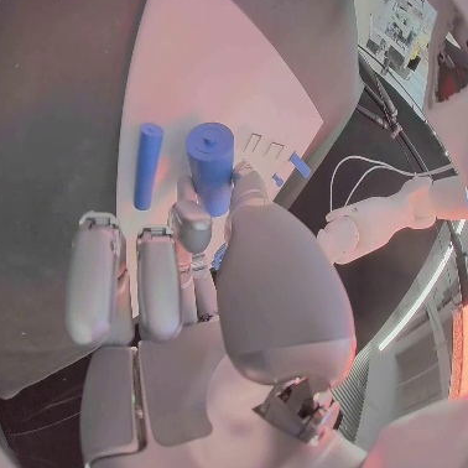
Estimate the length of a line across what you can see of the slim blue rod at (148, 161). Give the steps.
Physical size ≈ 4.9 cm
Opposite edges: (143, 210), (152, 124)
Apparent size = √((152 − 143)² + (210 − 124)²) = 86 px
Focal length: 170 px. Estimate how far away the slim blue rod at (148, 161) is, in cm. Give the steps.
Depth = focal length × physical size ÷ apparent size = 170 × 4.9 ÷ 86 = 9.7 cm
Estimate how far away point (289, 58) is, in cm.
13.0
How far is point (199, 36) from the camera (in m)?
0.073
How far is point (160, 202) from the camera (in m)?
0.146
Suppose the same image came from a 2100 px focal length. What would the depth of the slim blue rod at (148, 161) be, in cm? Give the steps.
Depth = focal length × physical size ÷ apparent size = 2100 × 4.9 ÷ 86 = 119.7 cm
